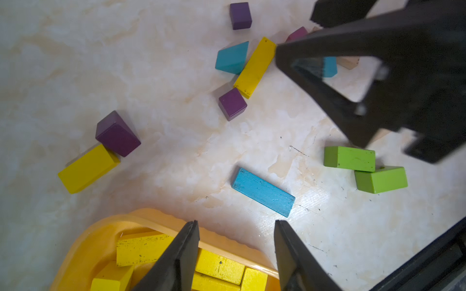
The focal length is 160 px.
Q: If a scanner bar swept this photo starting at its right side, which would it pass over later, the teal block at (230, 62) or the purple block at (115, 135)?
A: the purple block
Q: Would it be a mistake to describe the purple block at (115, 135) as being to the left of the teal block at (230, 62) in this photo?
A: no
